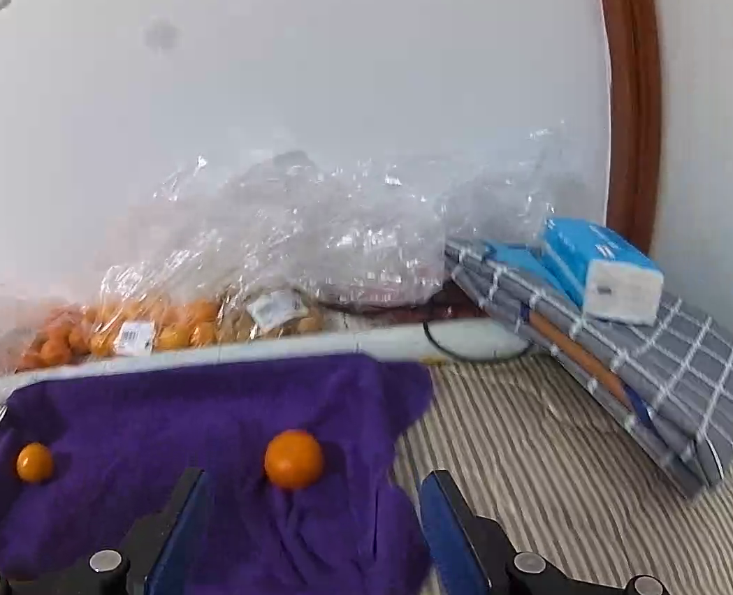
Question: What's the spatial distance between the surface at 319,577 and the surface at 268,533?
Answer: 1.8 in.

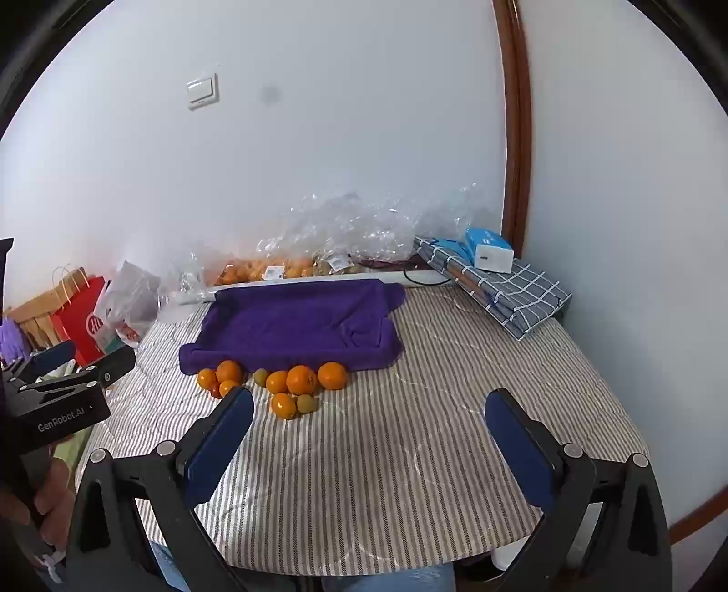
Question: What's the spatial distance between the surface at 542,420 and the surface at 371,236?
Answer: 20.6 in.

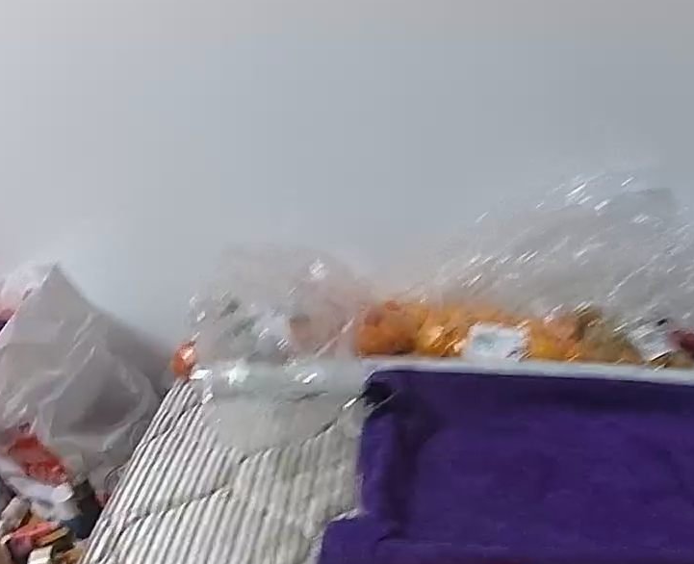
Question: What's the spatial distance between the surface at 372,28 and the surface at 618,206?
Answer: 12.6 in.

